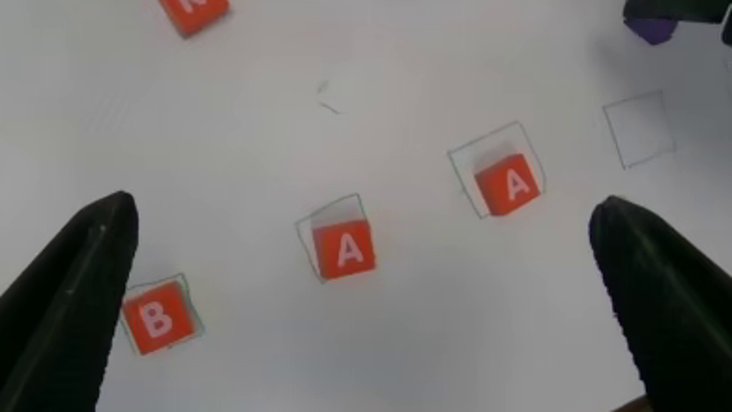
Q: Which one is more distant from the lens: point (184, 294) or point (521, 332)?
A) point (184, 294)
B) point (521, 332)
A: B) point (521, 332)
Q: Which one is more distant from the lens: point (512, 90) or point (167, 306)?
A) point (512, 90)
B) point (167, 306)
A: A) point (512, 90)
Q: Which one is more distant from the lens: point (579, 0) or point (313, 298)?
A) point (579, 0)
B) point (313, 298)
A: A) point (579, 0)
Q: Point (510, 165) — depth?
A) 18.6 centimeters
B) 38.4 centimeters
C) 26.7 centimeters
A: B) 38.4 centimeters
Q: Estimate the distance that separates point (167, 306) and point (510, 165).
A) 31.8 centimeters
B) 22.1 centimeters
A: B) 22.1 centimeters
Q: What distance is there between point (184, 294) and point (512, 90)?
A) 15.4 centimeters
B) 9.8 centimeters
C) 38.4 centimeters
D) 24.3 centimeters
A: D) 24.3 centimeters
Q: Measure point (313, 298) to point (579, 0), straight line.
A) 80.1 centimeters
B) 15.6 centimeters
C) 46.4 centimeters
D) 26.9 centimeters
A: D) 26.9 centimeters
